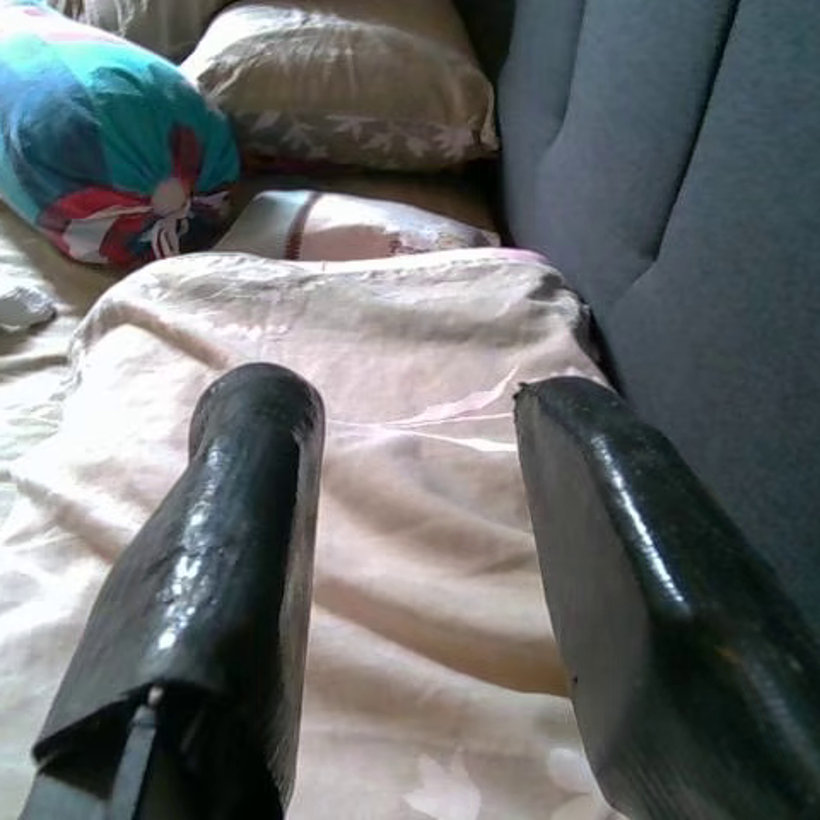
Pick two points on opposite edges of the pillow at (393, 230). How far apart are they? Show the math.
Actual size ~ 29.4 cm
Endpoints: (236, 221), (495, 236)
Size in the image = sqrt((495 - 236)**2 + (236 - 221)**2) = 259 px
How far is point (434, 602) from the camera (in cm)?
28.4
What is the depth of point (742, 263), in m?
0.318
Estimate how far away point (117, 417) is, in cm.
40.1
